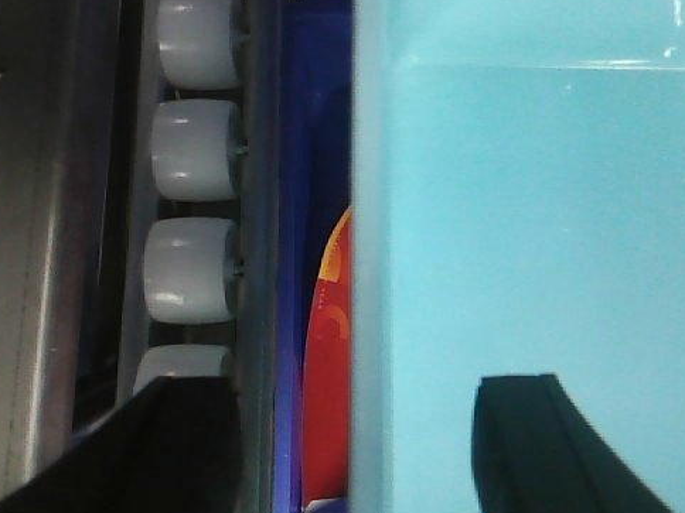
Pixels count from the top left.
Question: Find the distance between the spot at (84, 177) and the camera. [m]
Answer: Roughly 0.254 m.

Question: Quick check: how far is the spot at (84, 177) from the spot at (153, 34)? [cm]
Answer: Close to 5.8 cm.

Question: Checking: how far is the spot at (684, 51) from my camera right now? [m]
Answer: About 0.219 m from the camera.

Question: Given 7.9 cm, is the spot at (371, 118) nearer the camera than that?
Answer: No

